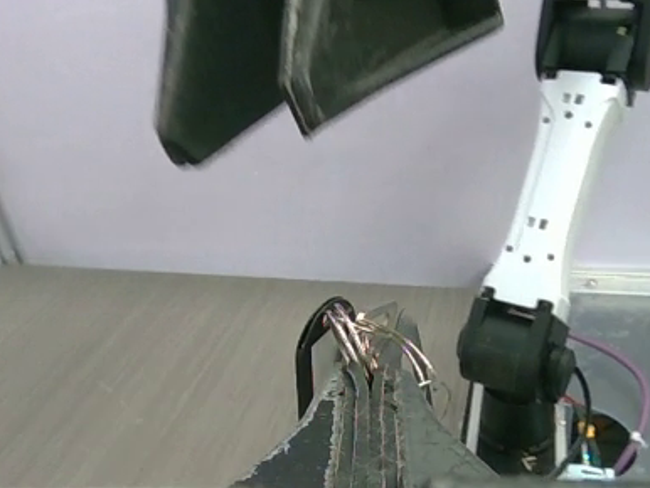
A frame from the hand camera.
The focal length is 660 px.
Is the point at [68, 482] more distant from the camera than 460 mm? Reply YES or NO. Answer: YES
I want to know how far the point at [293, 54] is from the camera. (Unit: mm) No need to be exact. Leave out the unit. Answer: 145
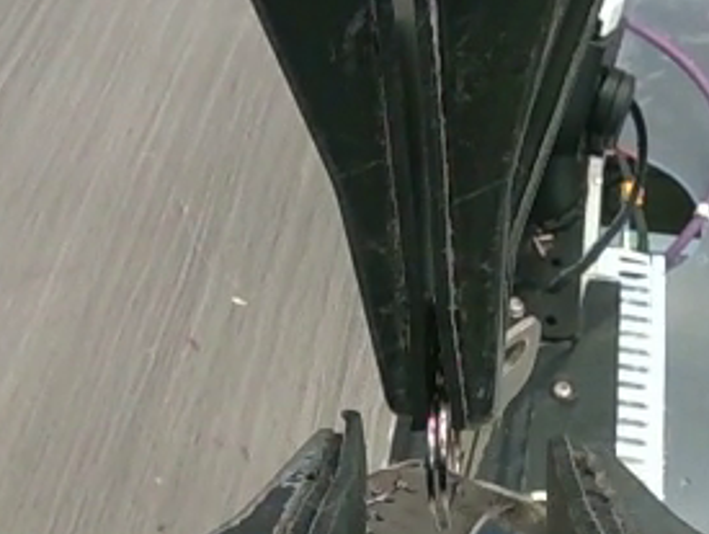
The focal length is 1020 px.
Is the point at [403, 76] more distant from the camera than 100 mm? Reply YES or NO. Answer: YES
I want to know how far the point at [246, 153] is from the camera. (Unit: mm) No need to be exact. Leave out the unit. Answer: 630
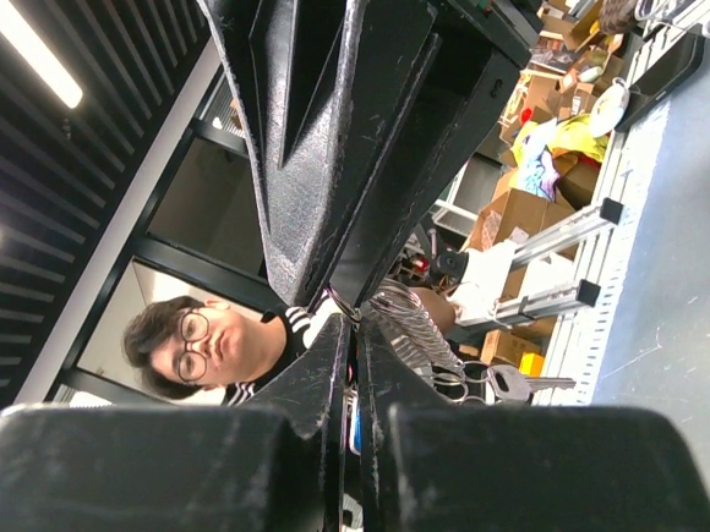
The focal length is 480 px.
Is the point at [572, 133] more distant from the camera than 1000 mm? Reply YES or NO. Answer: YES
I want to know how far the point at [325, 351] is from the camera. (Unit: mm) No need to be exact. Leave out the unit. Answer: 109
